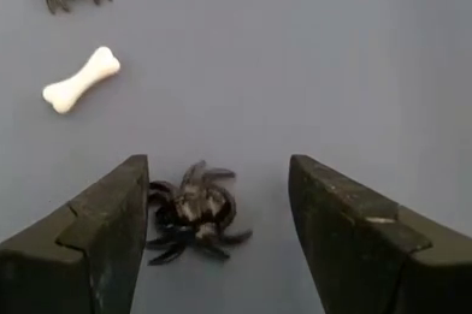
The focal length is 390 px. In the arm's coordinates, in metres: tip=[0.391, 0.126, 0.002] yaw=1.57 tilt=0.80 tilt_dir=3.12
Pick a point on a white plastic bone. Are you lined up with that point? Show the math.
White plastic bone: at (81, 81)
Where the gripper would land if it went straight down: (219, 181)
Offset right in the picture ≈ -0.042 m
Offset up in the picture ≈ 0.030 m
Picture right, in the arm's axes = (cos(yaw), sin(yaw)) = (cos(1.57), sin(1.57)) = (0.001, 1.000)
Picture up, in the arm's axes = (-sin(yaw), cos(yaw)) = (-1.000, 0.001)
Move = offset right × picture right + offset up × picture up = -0.042 × (0.001, 1.000) + 0.030 × (-1.000, 0.001) = (-0.030, -0.042) m
Goal = tip + move = (0.391, 0.126) + (-0.030, -0.042) = (0.361, 0.084) m
Distance to move = √((-0.030)² + (-0.042)²) = 0.052 m
Lined up (within 0.02 m)? 0.052 ≥ 0.02, so no
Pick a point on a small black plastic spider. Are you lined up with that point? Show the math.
Small black plastic spider: at (195, 213)
Where the gripper would land if it went straight down: (219, 181)
Offset right in the picture ≈ -0.007 m
Offset up in the picture ≈ -0.010 m
Picture right, in the arm's axes = (cos(yaw), sin(yaw)) = (cos(1.57), sin(1.57)) = (0.001, 1.000)
Picture up, in the arm's axes = (-sin(yaw), cos(yaw)) = (-1.000, 0.001)
Move = offset right × picture right + offset up × picture up = -0.007 × (0.001, 1.000) + (-0.010) × (-1.000, 0.001) = (0.010, -0.007) m
Goal = tip + move = (0.391, 0.126) + (0.010, -0.007) = (0.401, 0.119) m
Distance to move = √(0.010² + (-0.007)²) = 0.012 m
Lined up (within 0.02 m)? 0.012 < 0.02, so yes
